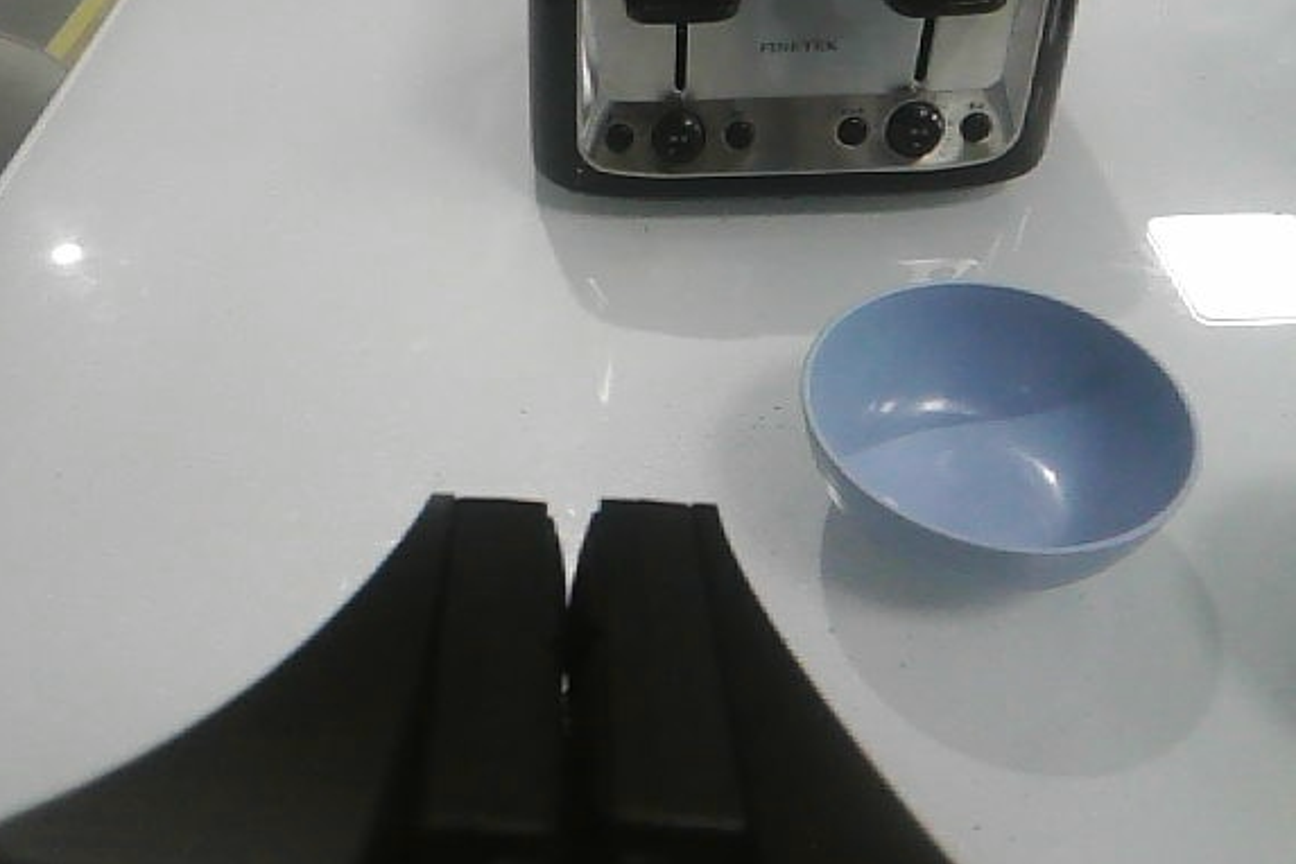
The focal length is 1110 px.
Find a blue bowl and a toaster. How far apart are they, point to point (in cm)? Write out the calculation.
Blue bowl: pixel (996, 433), depth ≈ 45.1 cm
Toaster: pixel (770, 14), depth ≈ 51.8 cm
Difference across the image ≈ 20.5 cm
Depth difference = 51.8 − 45.1 = 6.7 cm
Total distance = √(difference across the image² + depth difference²) = √(20.5² + 6.7²) = 21.6 cm
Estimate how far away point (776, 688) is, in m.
0.086
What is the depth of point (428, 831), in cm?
7.2
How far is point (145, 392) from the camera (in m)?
0.509
